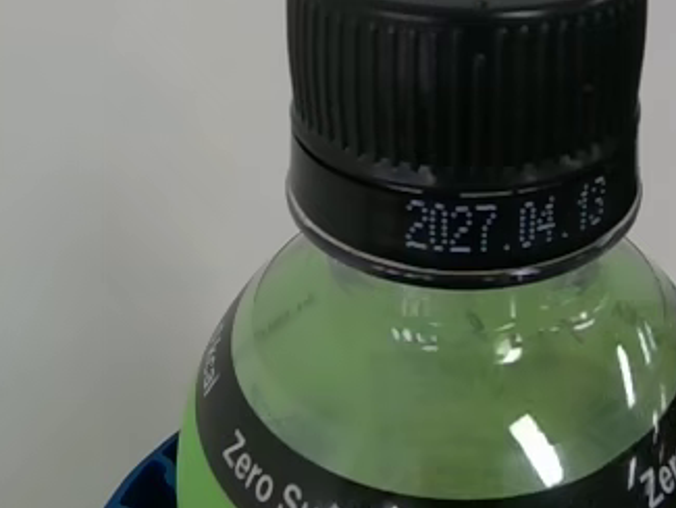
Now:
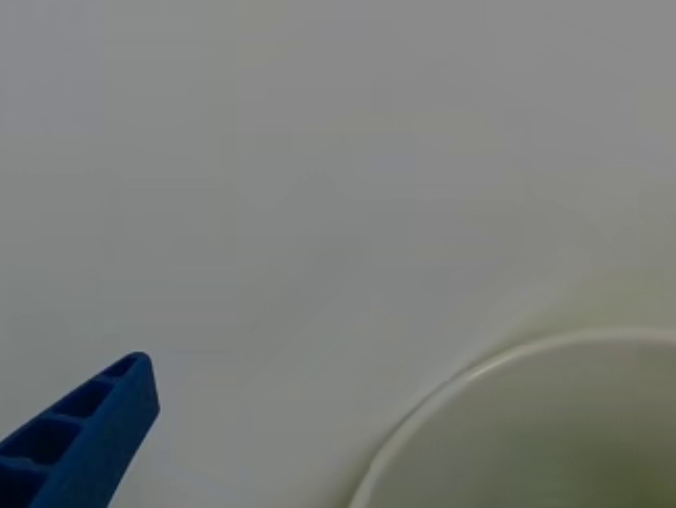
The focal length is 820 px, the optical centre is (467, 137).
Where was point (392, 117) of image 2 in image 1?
[173, 201]
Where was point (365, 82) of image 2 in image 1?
[141, 165]
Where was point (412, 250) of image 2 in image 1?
[190, 333]
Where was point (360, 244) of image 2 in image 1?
[126, 328]
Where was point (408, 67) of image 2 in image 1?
[197, 151]
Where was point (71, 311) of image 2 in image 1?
out of view
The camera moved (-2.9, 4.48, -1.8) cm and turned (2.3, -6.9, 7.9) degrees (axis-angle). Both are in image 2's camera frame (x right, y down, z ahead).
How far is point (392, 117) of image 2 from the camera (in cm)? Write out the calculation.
Match in image 1: (173, 201)
Lens distortion: small
Corrected for the turn = (173, 201) rotated by (-2.3, 6.9, -7.9) degrees = (292, 263)
Disparity in y = 263 - 117 = 146 px
Pixels from centre = 263 - 137 = 126 px
Depth = (focal length * move down - pixels from centre * move ahead) / disparity = (820 * 4.48 - 126 * (-1.8)) / 146 = (3673.6 - (-226.8)) / 146 = 3900.4 / 146 = 26.7 cm
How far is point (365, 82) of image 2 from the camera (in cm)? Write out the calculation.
Match in image 1: (141, 165)
Lens distortion: small
Corrected for the turn = (141, 165) rotated by (-2.3, 6.9, -7.9) degrees = (258, 233)
Disparity in y = 233 - 82 = 151 px
Pixels from centre = 233 - 137 = 96 px
Depth = (focal length * move down - pixels from centre * move ahead) / disparity = (820 * 4.48 - 96 * (-1.8)) / 151 = (3673.6 - (-172.8)) / 151 = 3846.4 / 151 = 25.5 cm
